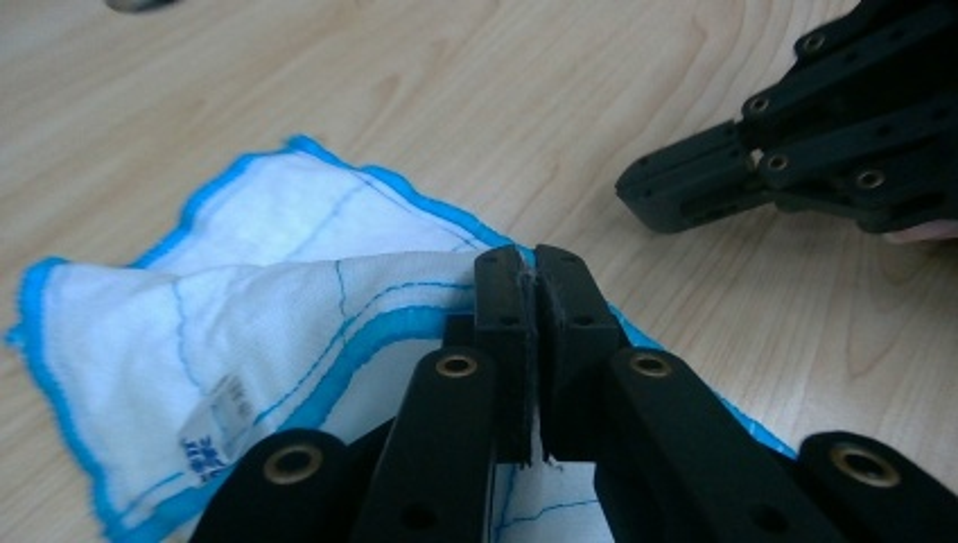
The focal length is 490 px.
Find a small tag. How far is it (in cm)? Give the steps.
Location: (218, 428)
Endpoints: (186, 467), (248, 398)
Size in pixels = √((248 - 186)² + (467 - 398)²) = 93 px
True size ≈ 2.6 cm
Distance from the camera = focal length × true size / size in pixels = 490 × 2.6 / 93 = 13.7 cm
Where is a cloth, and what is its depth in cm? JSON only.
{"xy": [260, 331], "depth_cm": 14.8}
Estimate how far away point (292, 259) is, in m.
0.179
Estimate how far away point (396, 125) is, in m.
0.220
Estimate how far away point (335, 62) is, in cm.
24.2
